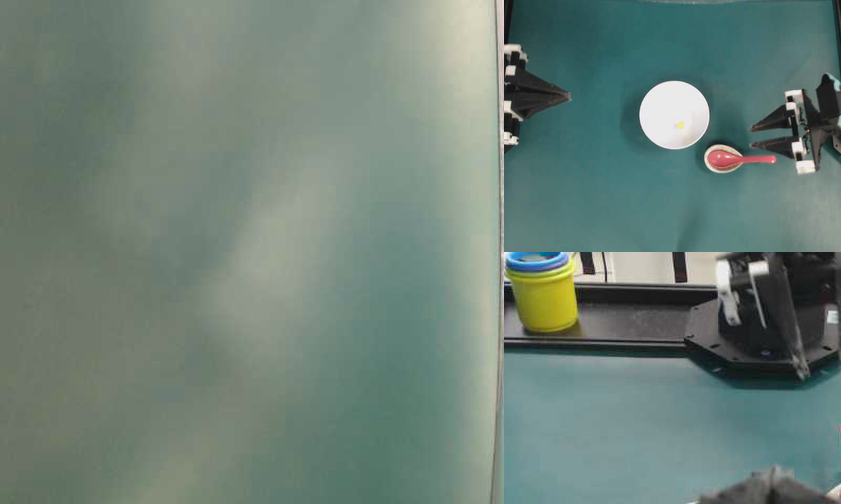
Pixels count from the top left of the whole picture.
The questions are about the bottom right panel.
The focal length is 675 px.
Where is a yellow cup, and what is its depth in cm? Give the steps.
Position in the image: (541, 285)
Endpoints: (540, 271), (549, 331)
Apparent size = sqrt((549 - 540)^2 + (331 - 271)^2) = 61 px
True size: about 6.8 cm
Depth = focal length * true size / apparent size = 675 * 6.8 / 61 = 75.2 cm
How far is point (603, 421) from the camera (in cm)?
63.5
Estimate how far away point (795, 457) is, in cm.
59.5
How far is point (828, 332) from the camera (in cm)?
76.8
